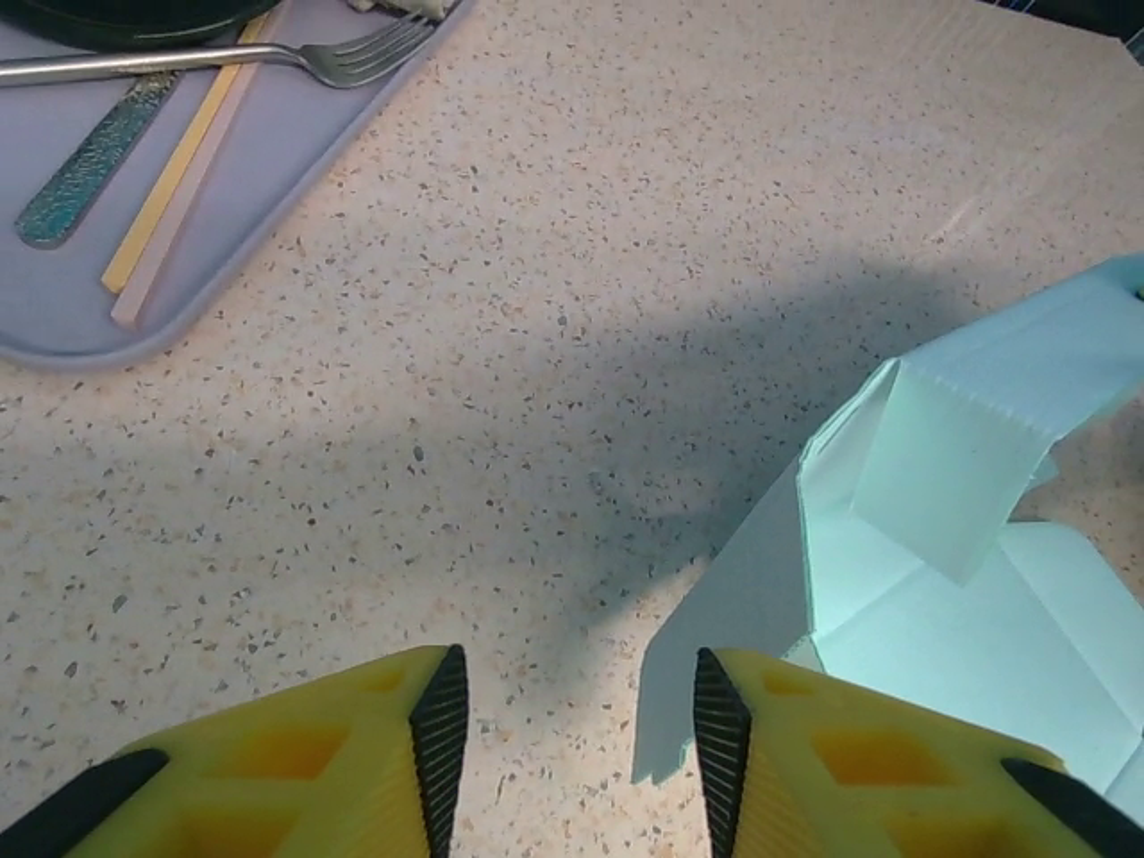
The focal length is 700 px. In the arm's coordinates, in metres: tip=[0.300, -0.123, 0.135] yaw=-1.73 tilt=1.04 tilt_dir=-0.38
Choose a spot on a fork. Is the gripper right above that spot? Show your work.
Fork: at (217, 61)
Spot straight below the gripper: (432, 759)
Offset right in the picture: about -0.115 m
Offset up in the picture: about 0.245 m
Picture right, in the arm's axes = (cos(yaw), sin(yaw)) = (cos(-1.73), sin(-1.73)) = (-0.159, -0.987)
Picture up, in the arm's axes = (-sin(yaw), cos(yaw)) = (0.987, -0.159)
Move = offset right * picture right + offset up * picture up = -0.115 * (-0.159, -0.987) + 0.245 * (0.987, -0.159) = (0.260, 0.075) m
Target = tip + move = (0.300, -0.123) + (0.260, 0.075) = (0.560, -0.048) m
Length of the move = sqrt(0.260^2 + 0.075^2) = 0.271 m
Lined up (within 0.02 m)? 0.271 >= 0.02, so no
